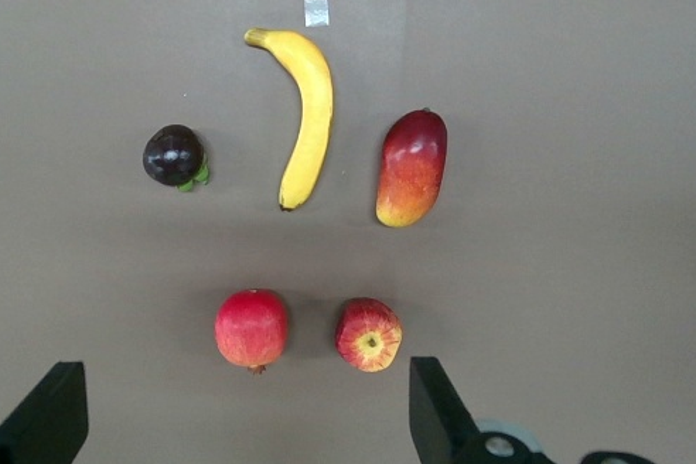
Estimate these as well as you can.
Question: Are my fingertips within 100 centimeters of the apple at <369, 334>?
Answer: Yes

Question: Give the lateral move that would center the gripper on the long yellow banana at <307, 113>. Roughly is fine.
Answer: 0.03 meters to the right

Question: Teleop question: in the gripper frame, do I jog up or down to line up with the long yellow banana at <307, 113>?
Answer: Up

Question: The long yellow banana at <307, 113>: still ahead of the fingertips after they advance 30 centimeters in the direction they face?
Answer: Yes

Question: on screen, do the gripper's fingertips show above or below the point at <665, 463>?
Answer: Above

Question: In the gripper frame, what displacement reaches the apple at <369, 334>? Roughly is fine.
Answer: 0.09 meters to the right, 0.14 meters down and 0.38 meters forward

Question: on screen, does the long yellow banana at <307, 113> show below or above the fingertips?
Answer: Above

